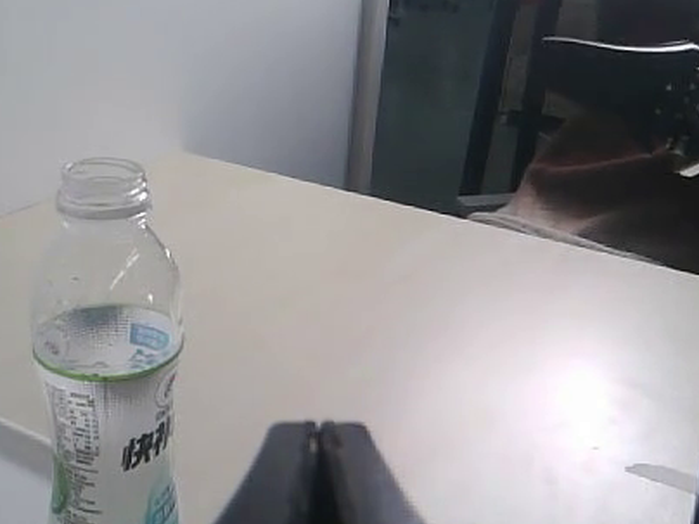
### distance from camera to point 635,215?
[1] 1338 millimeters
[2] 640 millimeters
1

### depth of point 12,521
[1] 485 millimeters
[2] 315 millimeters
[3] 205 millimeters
1

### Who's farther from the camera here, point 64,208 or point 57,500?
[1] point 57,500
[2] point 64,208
1

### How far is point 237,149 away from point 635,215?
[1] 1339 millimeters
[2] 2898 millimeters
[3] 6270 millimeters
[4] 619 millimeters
4

